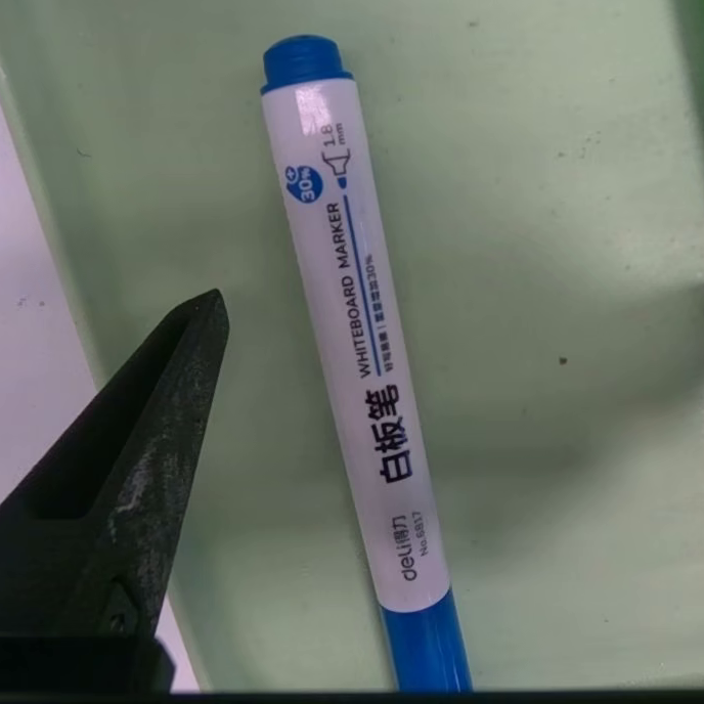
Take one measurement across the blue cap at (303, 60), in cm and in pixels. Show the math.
Physical span ≈ 1.2 cm
Edge pixels: (264, 67), (339, 54)
Span in pixels = √((339 − 264)² + (67 − 54)²) = 76 px
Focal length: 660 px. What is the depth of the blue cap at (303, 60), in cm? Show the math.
Distance = focal length × physical span / span in pixels = 660 × 1.2 / 76 = 10.4 cm
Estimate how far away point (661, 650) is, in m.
0.145
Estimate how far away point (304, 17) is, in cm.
11.4
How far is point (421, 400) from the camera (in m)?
0.133
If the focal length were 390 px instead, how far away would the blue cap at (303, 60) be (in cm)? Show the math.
Distance = focal length × physical span / span in pixels = 390 × 1.2 / 76 = 6.2 cm
